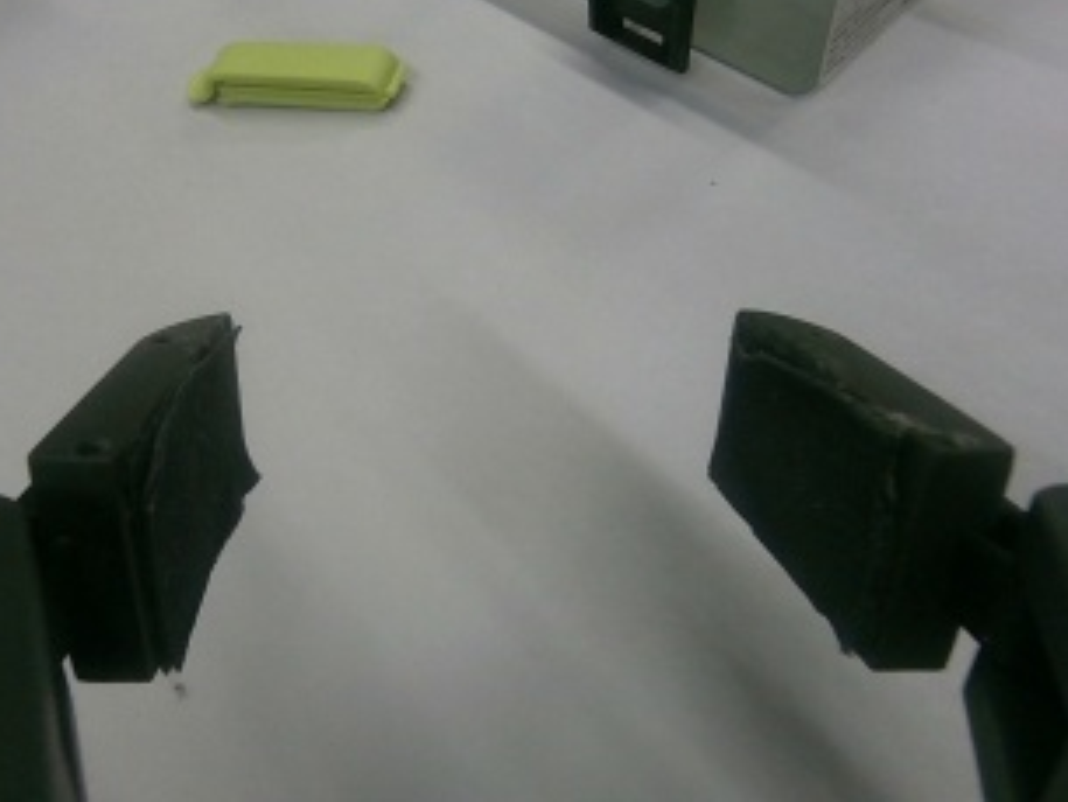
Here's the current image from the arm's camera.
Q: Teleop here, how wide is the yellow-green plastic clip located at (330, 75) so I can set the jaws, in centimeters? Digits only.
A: 1.6
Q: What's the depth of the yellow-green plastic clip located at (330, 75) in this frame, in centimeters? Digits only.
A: 19.1
